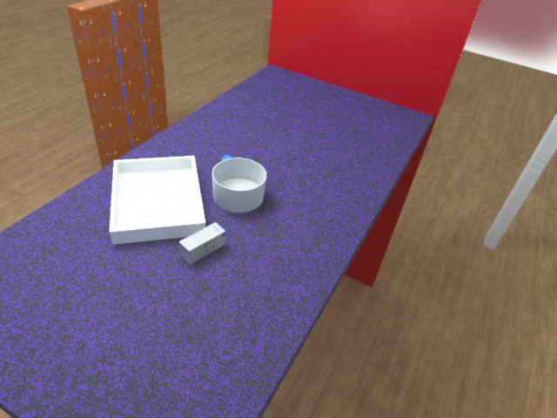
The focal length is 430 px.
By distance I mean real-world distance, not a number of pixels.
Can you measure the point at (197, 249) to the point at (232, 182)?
Around 264 millimeters.
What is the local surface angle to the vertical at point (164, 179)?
Around 90 degrees.
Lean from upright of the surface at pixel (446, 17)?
Around 0 degrees.
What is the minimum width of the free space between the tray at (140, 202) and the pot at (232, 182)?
Around 31 millimeters.
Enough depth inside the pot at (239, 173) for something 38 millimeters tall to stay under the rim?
Yes.
